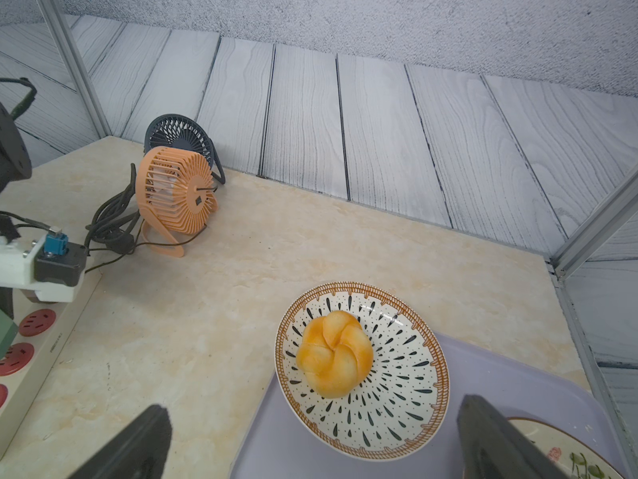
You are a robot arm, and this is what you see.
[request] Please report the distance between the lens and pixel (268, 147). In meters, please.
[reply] approximately 0.630 meters
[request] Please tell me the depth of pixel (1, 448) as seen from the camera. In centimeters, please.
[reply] approximately 22.9 centimeters
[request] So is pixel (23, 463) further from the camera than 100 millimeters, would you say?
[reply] yes
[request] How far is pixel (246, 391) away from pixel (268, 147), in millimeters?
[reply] approximately 494 millimeters
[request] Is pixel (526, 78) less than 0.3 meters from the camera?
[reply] no
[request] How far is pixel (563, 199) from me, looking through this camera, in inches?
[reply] approximately 19.8 inches
